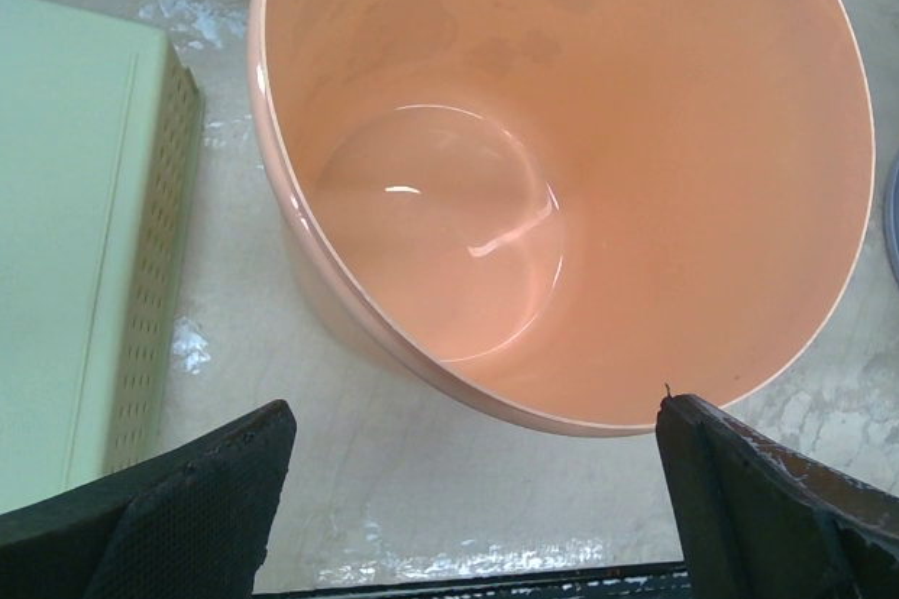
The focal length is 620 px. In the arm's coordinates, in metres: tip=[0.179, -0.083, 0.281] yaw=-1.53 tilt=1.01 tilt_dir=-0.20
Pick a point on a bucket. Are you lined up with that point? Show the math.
Bucket: pixel (562, 126)
Going straight down, the gripper lands at: (442, 403)
Offset right in the picture ≈ 0.128 m
Offset up in the picture ≈ 0.182 m
Picture right, in the arm's axes = (cos(yaw), sin(yaw)) = (cos(-1.53), sin(-1.53)) = (0.041, -0.999)
Picture up, in the arm's axes = (-sin(yaw), cos(yaw)) = (0.999, 0.041)
Move = offset right × picture right + offset up × picture up = 0.128 × (0.041, -0.999) + 0.182 × (0.999, 0.041) = (0.187, -0.120) m
Target = tip + move = (0.179, -0.083) + (0.187, -0.120) = (0.366, -0.203) m
Length of the move = √(0.187² + (-0.120)²) = 0.222 m
Lined up (within 0.02 m)? 0.222 ≥ 0.02, so no
